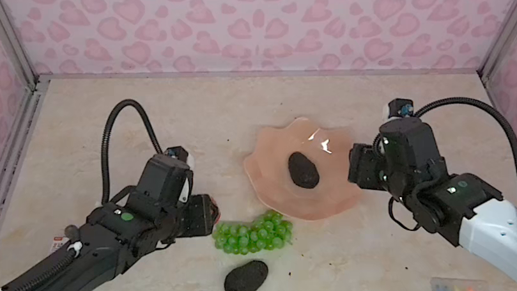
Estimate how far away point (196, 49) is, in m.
1.214
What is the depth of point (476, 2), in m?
1.112
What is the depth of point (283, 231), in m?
0.913
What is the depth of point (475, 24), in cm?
115.5
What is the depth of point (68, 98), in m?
1.196
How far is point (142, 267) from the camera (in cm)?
91.3
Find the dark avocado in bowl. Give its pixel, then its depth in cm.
(301, 169), 99.9 cm
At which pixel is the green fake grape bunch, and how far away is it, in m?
(270, 229), 0.911 m
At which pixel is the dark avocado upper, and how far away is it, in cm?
(243, 279), 84.9 cm
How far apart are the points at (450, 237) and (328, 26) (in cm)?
68.4
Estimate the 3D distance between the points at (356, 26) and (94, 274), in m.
0.867
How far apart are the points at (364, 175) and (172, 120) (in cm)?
53.3
